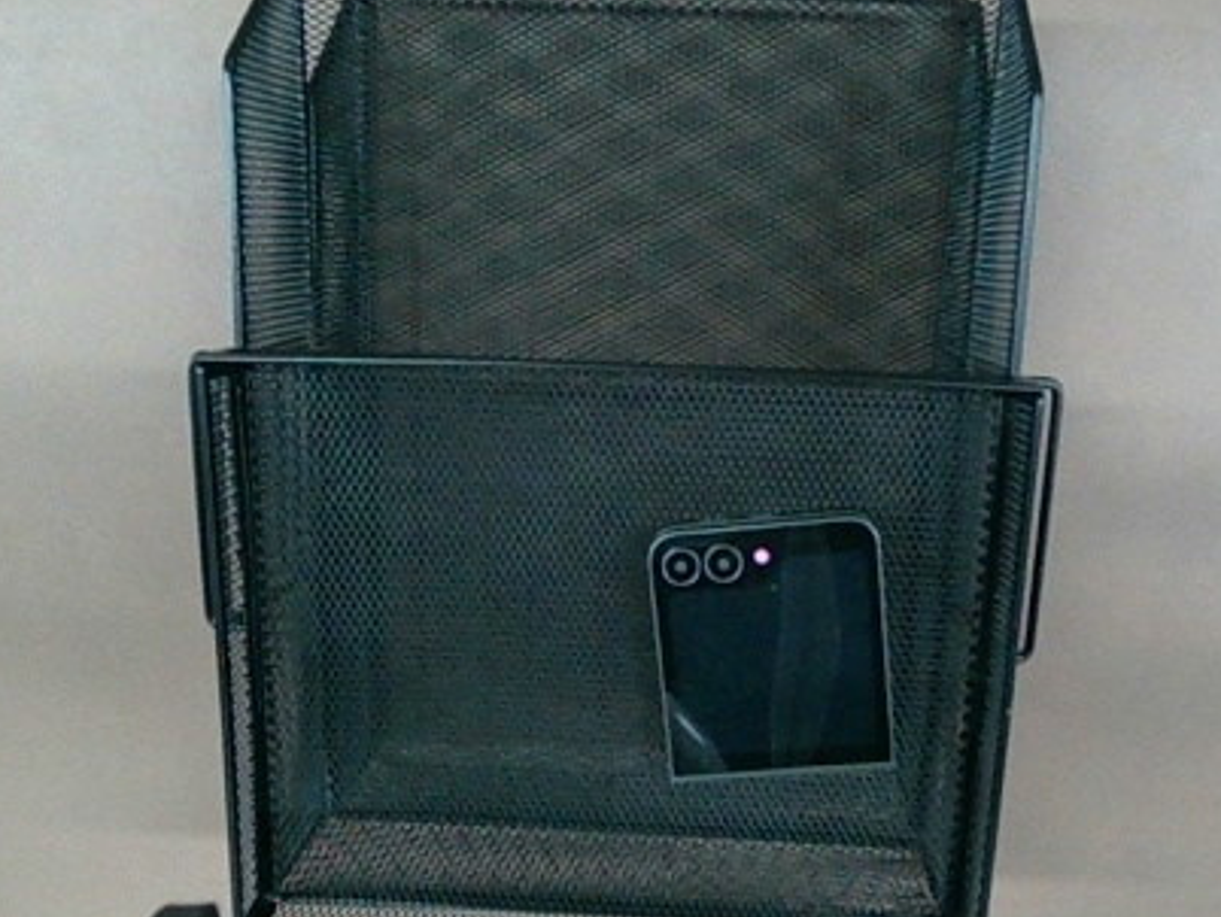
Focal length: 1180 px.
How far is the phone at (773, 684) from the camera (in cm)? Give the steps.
Physical size ≈ 8.2 cm
Endpoints: (761, 523), (780, 771)
Size in the image = sqrt((780 - 761)^2 + (771 - 523)^2) = 249 px
Distance from the camera = focal length * physical size / size in the image = 1180 * 8.2 / 249 = 38.9 cm
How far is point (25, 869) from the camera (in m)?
0.555
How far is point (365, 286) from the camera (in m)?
0.487
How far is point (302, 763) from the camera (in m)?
0.439
